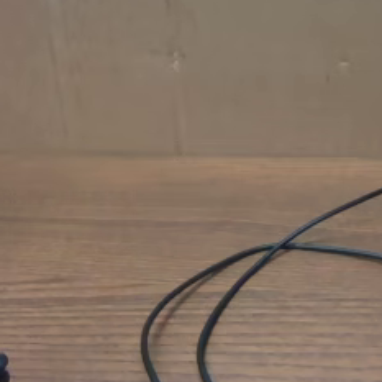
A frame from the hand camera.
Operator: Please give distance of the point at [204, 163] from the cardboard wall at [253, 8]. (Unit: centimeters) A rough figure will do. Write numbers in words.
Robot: Nineteen centimetres
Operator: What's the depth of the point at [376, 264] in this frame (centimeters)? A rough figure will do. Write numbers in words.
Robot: Forty-three centimetres
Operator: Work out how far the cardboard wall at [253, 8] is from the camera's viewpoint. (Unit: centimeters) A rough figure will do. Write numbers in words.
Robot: Fifty-seven centimetres
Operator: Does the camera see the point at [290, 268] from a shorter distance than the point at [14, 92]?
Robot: Yes
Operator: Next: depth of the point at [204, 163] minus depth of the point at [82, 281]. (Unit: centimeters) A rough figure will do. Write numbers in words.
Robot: Eighteen centimetres
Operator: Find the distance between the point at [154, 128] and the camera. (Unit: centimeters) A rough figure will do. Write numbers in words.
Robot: Sixty-six centimetres
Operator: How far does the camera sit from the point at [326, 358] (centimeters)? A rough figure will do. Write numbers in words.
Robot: Thirty-five centimetres
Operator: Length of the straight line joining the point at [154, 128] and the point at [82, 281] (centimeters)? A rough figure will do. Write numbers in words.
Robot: Twenty-six centimetres
